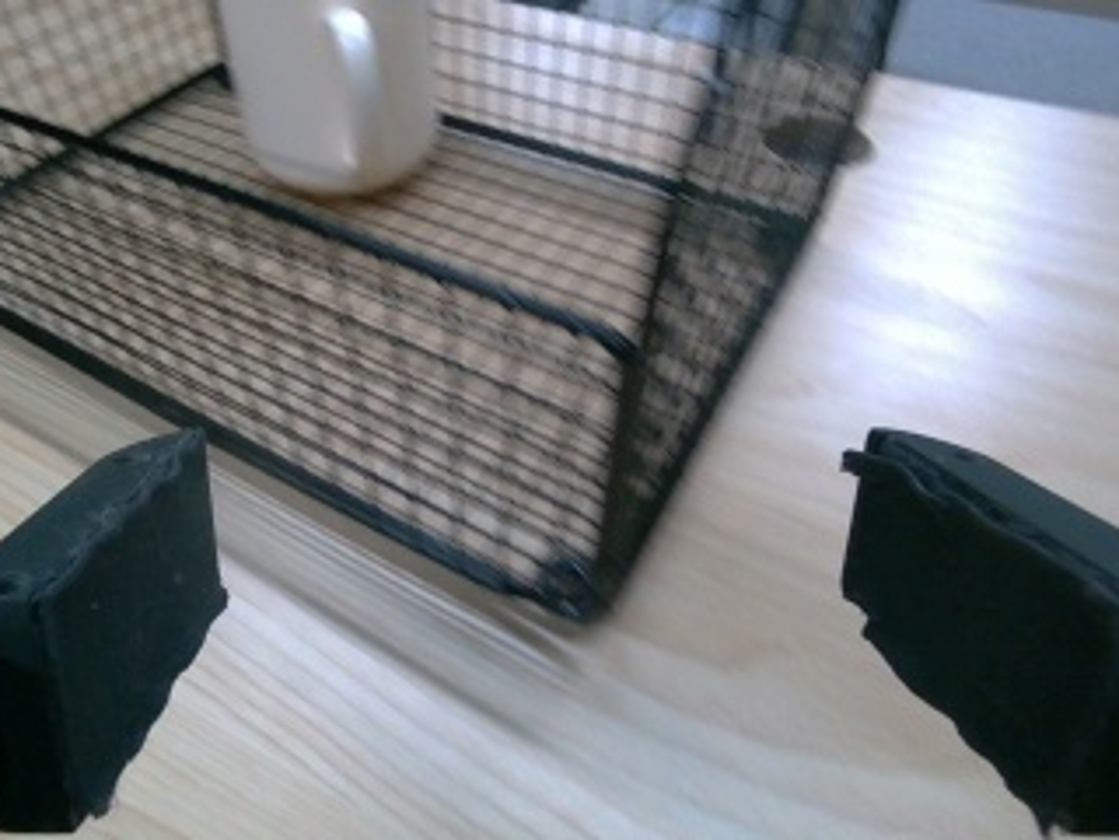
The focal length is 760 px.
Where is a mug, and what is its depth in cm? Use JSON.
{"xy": [330, 85], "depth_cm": 27.6}
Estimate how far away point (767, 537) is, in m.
0.216
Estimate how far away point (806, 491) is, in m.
0.226
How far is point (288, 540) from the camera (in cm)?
22.1
